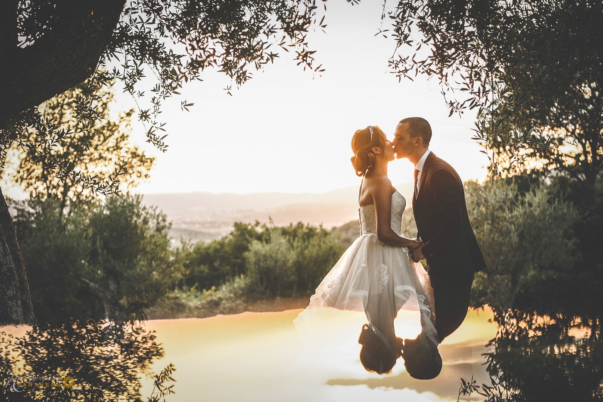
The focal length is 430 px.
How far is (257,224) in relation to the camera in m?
21.9

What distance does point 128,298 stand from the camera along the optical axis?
500 inches

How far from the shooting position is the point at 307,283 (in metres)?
17.0

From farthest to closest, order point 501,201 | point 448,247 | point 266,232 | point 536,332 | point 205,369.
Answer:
point 266,232, point 501,201, point 536,332, point 205,369, point 448,247

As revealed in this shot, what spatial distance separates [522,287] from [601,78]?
7394 mm

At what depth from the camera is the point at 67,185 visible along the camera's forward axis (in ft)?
44.9

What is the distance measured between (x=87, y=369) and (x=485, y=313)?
11.3m

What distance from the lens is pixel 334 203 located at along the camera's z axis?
24422 millimetres

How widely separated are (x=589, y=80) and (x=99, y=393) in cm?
849

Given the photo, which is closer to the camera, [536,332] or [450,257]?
[450,257]

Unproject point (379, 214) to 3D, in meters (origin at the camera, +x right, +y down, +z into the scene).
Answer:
(0.82, 0.15, 4.58)

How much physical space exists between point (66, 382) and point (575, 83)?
823 cm

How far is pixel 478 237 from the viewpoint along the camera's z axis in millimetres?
12086

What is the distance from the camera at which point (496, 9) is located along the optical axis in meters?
5.55

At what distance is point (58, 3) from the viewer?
443 cm

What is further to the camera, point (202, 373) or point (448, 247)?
point (202, 373)

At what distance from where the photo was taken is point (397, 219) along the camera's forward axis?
15.6 feet

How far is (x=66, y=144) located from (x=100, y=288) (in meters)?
4.73

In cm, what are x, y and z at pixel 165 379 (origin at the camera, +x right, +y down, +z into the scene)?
(-242, 318, 770)

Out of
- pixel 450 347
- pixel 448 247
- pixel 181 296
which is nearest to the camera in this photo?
pixel 448 247

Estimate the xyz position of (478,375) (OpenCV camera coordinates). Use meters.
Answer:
(2.69, 2.64, 6.56)

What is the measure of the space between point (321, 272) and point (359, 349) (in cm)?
1272

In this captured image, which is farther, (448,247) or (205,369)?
(205,369)
